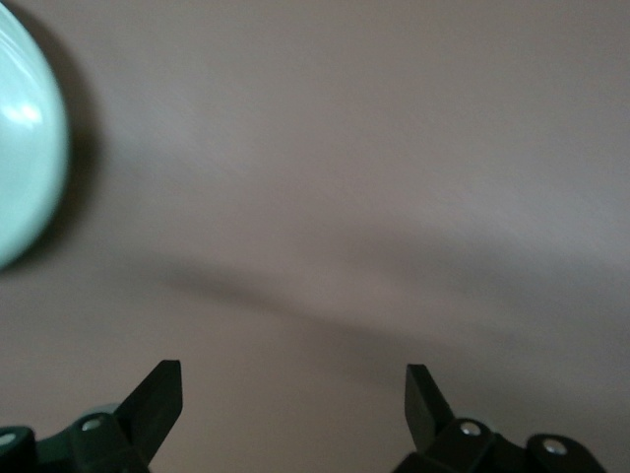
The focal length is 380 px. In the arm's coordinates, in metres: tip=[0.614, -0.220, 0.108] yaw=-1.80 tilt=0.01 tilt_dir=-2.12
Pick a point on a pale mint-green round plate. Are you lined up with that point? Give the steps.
Pale mint-green round plate: at (33, 128)
Spot straight below the gripper: (302, 313)
Error right in the picture ≈ -0.174 m
Error up in the picture ≈ 0.132 m
Picture right, in the arm's axes = (cos(yaw), sin(yaw)) = (cos(-1.80), sin(-1.80)) = (-0.227, -0.974)
Picture up, in the arm's axes = (-sin(yaw), cos(yaw)) = (0.974, -0.227)
Move = error right × picture right + error up × picture up = -0.174 × (-0.227, -0.974) + 0.132 × (0.974, -0.227) = (0.168, 0.140) m
Target = tip + move = (0.614, -0.220) + (0.168, 0.140) = (0.782, -0.080) m
Distance to move = √(0.168² + 0.140²) = 0.219 m
Lined up (within 0.02 m)? 0.219 ≥ 0.02, so no
